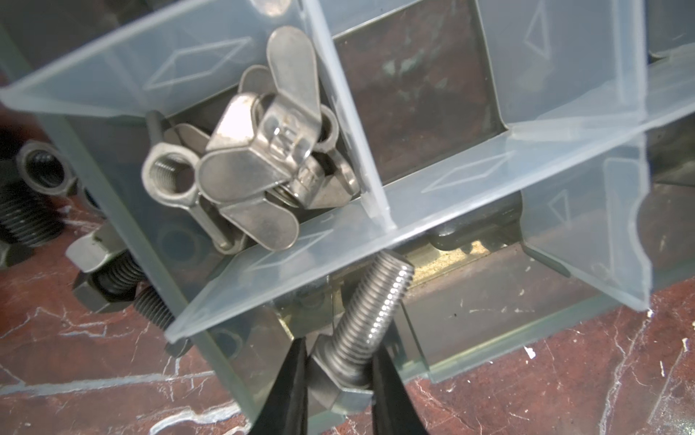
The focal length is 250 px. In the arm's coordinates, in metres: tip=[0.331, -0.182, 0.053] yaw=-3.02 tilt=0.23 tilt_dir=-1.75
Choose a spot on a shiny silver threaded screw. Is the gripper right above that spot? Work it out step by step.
Shiny silver threaded screw: pixel (370, 308)
Going straight down, the gripper lands at: (344, 358)
Offset right in the image ≈ 0.008 m
Offset up in the image ≈ 0.025 m
Image right, in the arm's axes = (cos(yaw), sin(yaw)) = (cos(-3.02), sin(-3.02)) = (-0.993, -0.121)
Image up, in the arm's axes = (-sin(yaw), cos(yaw)) = (0.121, -0.993)
Move = offset right * image right + offset up * image up = 0.008 * (-0.993, -0.121) + 0.025 * (0.121, -0.993) = (-0.005, -0.026) m
Target = tip + move = (0.331, -0.182) + (-0.005, -0.026) = (0.326, -0.208) m
Distance to move = sqrt((-0.005)^2 + (-0.026)^2) = 0.026 m
Lined up (within 0.02 m)? 0.026 >= 0.02, so no
